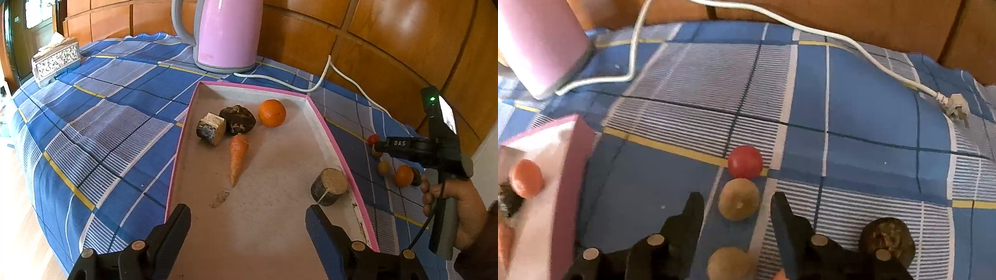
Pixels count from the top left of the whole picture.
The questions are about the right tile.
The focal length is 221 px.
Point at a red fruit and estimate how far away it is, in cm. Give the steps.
Position in the image: (745, 161)
Endpoints: (727, 162), (763, 162)
Size in pixels = 763 - 727 = 36 px
Real size ≈ 2.4 cm
Depth = focal length * real size / size in pixels = 221 * 2.4 / 36 = 14.7 cm
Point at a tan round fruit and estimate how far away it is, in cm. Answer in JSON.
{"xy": [739, 199], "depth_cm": 13.4}
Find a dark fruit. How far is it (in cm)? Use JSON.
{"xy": [887, 238], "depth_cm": 10.4}
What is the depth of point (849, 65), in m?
0.193
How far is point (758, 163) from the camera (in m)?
0.150
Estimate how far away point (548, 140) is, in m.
0.184
